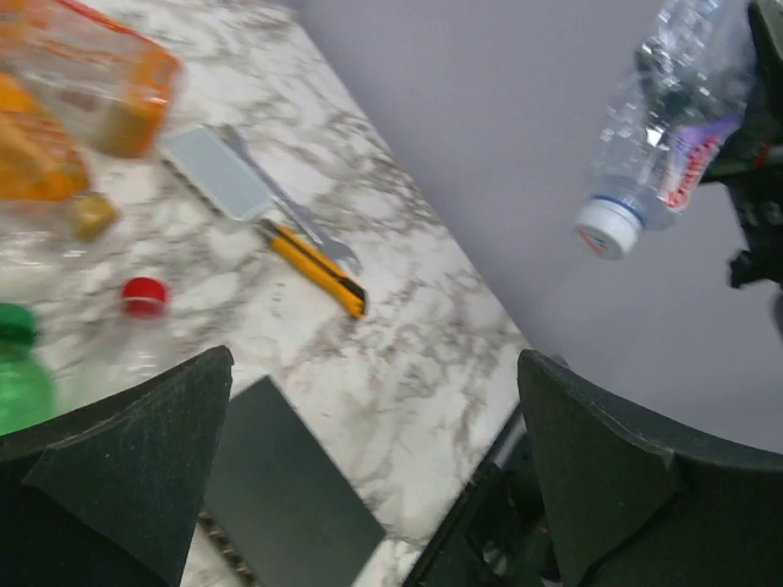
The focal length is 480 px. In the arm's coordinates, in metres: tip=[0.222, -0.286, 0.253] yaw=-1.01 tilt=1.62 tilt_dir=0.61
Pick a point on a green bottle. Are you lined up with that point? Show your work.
Green bottle: at (26, 384)
Spot straight below the gripper: (129, 543)
Gap right in the image ≈ -0.087 m
Gap up in the image ≈ 0.049 m
Image right, in the arm's axes = (cos(yaw), sin(yaw)) = (cos(-1.01), sin(-1.01)) = (0.532, -0.847)
Image up, in the arm's axes = (-sin(yaw), cos(yaw)) = (0.847, 0.532)
Move = gap right × image right + gap up × image up = -0.087 × (0.532, -0.847) + 0.049 × (0.847, 0.532) = (-0.005, 0.100) m
Target = tip + move = (0.222, -0.286) + (-0.005, 0.100) = (0.217, -0.186) m
Distance to move = √((-0.005)² + 0.100²) = 0.100 m
Lined up (within 0.02 m)? 0.100 ≥ 0.02, so no
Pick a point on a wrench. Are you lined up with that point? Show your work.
Wrench: at (338, 251)
Spot straight below the gripper: (129, 543)
Gap right in the image ≈ 0.105 m
Gap up in the image ≈ 0.326 m
Image right, in the arm's axes = (cos(yaw), sin(yaw)) = (cos(-1.01), sin(-1.01)) = (0.532, -0.847)
Image up, in the arm's axes = (-sin(yaw), cos(yaw)) = (0.847, 0.532)
Move = gap right × image right + gap up × image up = 0.105 × (0.532, -0.847) + 0.326 × (0.847, 0.532) = (0.332, 0.084) m
Target = tip + move = (0.222, -0.286) + (0.332, 0.084) = (0.554, -0.202) m
Distance to move = √(0.332² + 0.084²) = 0.342 m
Lined up (within 0.02 m)? 0.342 ≥ 0.02, so no
